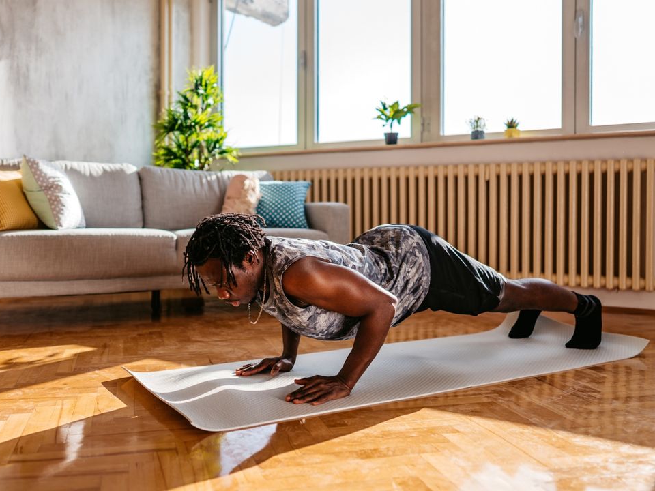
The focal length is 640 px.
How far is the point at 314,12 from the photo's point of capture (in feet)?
16.0

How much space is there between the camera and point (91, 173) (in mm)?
3726

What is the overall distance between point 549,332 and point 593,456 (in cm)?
139

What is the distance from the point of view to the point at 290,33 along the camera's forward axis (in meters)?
5.02

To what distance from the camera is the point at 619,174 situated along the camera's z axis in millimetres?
3625

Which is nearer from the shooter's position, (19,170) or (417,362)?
(417,362)

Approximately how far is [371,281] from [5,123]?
3.28m

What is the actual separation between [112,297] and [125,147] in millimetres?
1285

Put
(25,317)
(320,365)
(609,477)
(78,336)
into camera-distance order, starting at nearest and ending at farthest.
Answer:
(609,477) → (320,365) → (78,336) → (25,317)

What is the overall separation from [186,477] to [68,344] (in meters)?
1.59

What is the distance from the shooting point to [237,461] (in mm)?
1389

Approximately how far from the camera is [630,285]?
3569 millimetres

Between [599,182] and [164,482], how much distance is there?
307 cm

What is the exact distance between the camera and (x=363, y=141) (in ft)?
15.4

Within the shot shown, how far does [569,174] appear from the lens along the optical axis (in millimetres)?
3715

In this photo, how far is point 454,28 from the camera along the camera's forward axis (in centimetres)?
433

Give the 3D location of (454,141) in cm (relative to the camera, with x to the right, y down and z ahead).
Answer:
(83, -68, 418)

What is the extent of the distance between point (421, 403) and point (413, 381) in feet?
0.69

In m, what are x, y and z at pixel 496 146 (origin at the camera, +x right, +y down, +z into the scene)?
(1.06, -0.62, 4.00)

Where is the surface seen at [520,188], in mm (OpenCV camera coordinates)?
(1175, -347, 3903)

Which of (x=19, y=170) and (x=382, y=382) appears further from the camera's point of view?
(x=19, y=170)

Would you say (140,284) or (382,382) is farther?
(140,284)

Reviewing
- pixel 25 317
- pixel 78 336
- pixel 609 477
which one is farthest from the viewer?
pixel 25 317
